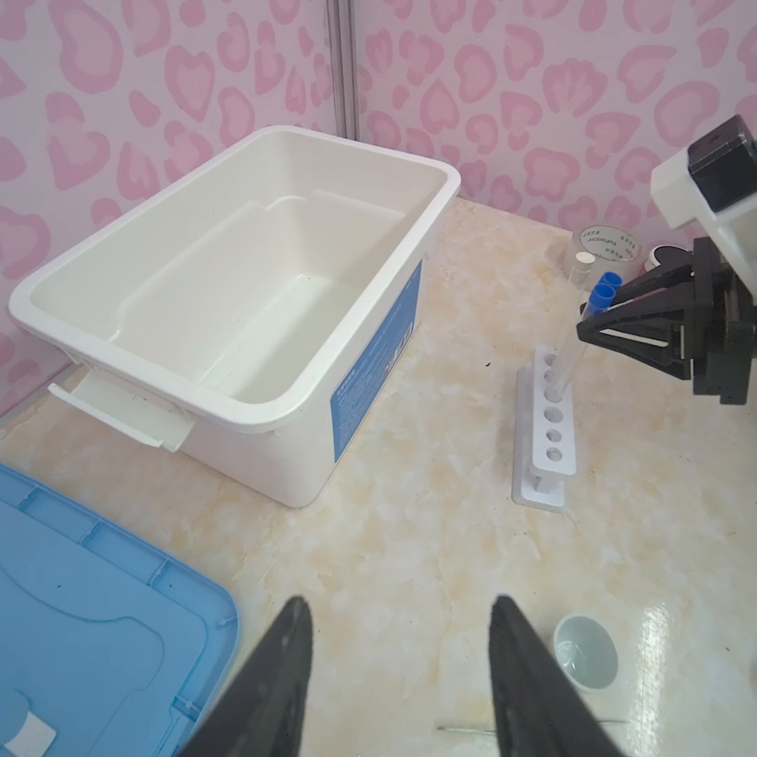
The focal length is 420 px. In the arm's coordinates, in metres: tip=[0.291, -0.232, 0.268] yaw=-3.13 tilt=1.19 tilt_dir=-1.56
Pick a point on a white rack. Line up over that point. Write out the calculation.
White rack: pixel (551, 426)
Where the gripper would land: (389, 726)
Offset right in the picture ≈ 0.146 m
Offset up in the picture ≈ 0.196 m
Picture right, in the arm's axes = (cos(yaw), sin(yaw)) = (cos(-3.13), sin(-3.13)) = (-1.000, -0.012)
Picture up, in the arm's axes = (-sin(yaw), cos(yaw)) = (0.012, -1.000)
Move = offset right × picture right + offset up × picture up = 0.146 × (-1.000, -0.012) + 0.196 × (0.012, -1.000) = (-0.144, -0.198) m
Target = tip + move = (0.291, -0.232) + (-0.144, -0.198) = (0.147, -0.430) m
Length of the move = √((-0.144)² + (-0.198)²) = 0.245 m
Lined up already (within 0.02 m)? 0.245 ≥ 0.02, so no
